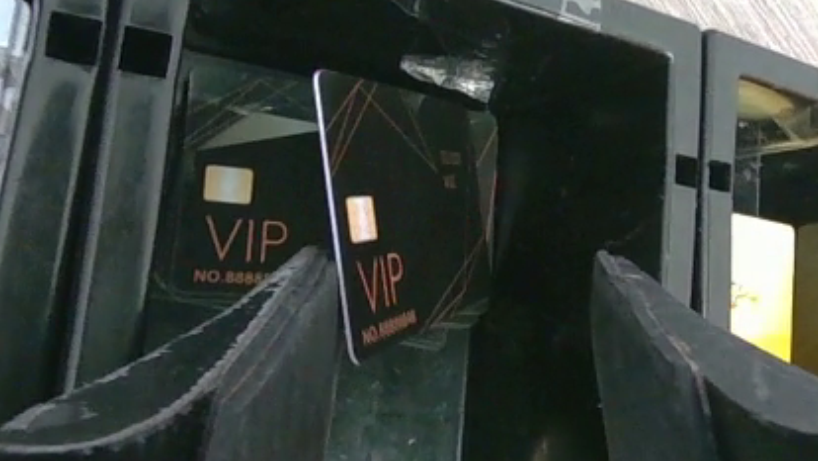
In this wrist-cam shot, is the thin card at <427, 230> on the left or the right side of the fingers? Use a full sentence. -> To line up with the thin card at <427, 230>, the gripper must shift left.
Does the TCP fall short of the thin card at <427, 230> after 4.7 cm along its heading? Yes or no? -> no
